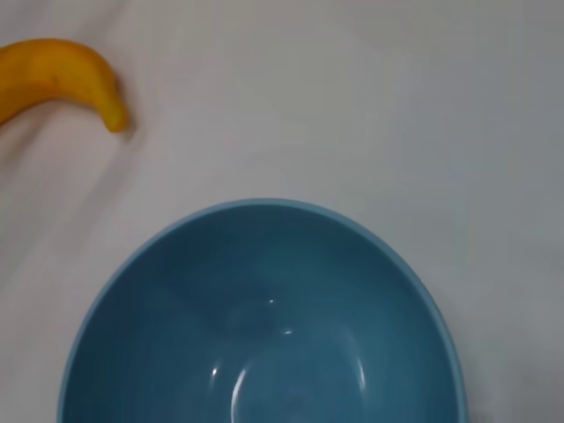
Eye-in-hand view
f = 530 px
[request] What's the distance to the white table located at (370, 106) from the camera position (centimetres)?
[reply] 28
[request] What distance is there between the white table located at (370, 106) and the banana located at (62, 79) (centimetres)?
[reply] 18
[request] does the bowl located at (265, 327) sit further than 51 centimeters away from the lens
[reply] no
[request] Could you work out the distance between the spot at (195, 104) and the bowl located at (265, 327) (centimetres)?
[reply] 14
